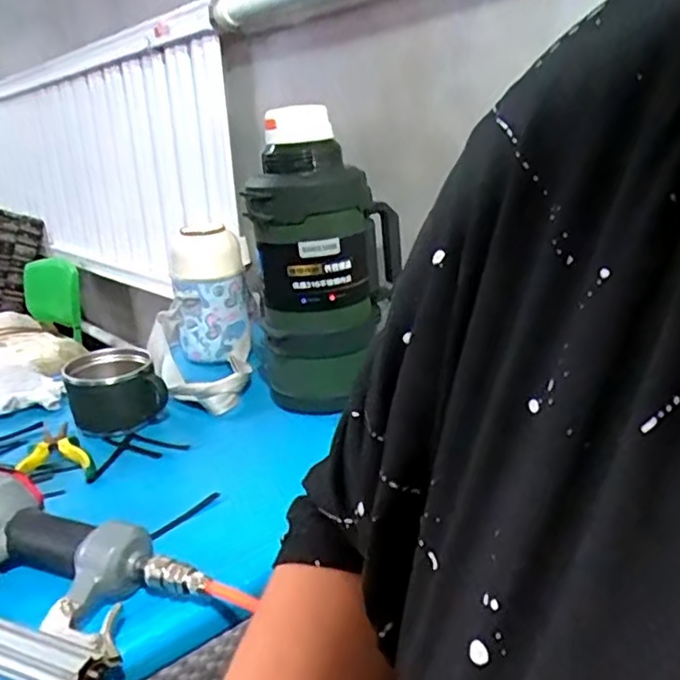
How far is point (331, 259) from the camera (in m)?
0.723
